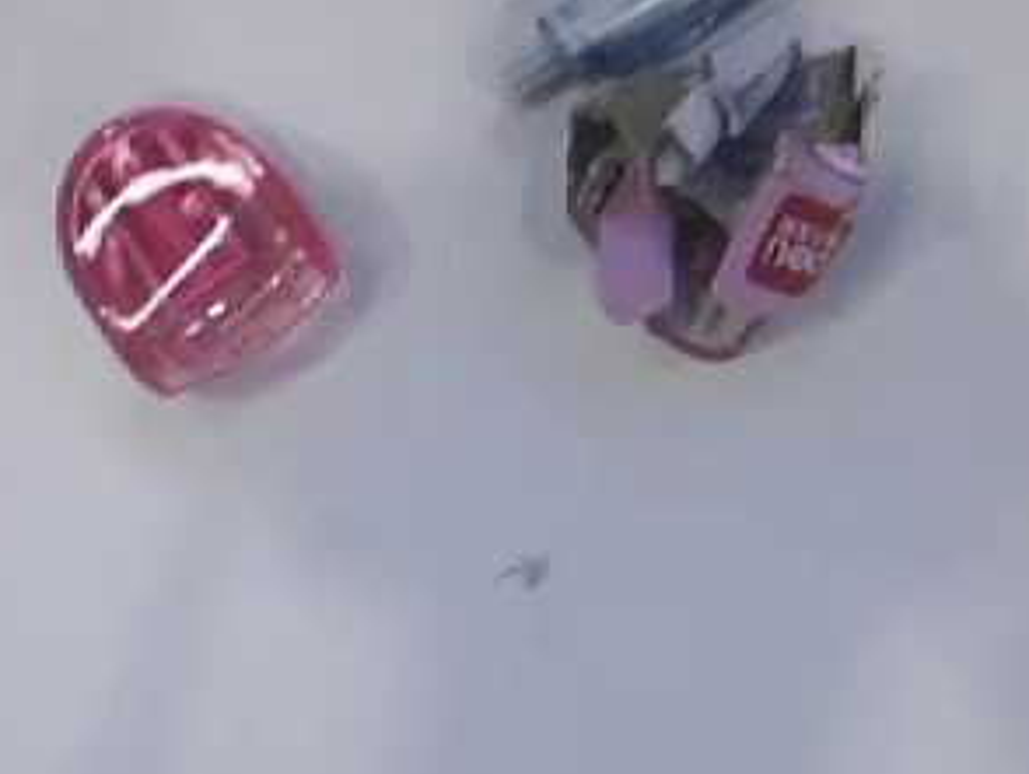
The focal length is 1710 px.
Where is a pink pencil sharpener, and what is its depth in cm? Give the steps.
Pixel: (194, 239)
Edges: (108, 122), (262, 353)
Size in the image = √((262 - 108)² + (353 - 122)²) = 278 px
Real size ≈ 4.2 cm
Distance = focal length · real size / size in the image = 1710 · 4.2 / 278 = 25.8 cm
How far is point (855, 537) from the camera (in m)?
0.28
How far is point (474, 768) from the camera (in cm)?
27.9
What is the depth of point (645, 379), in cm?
27.8
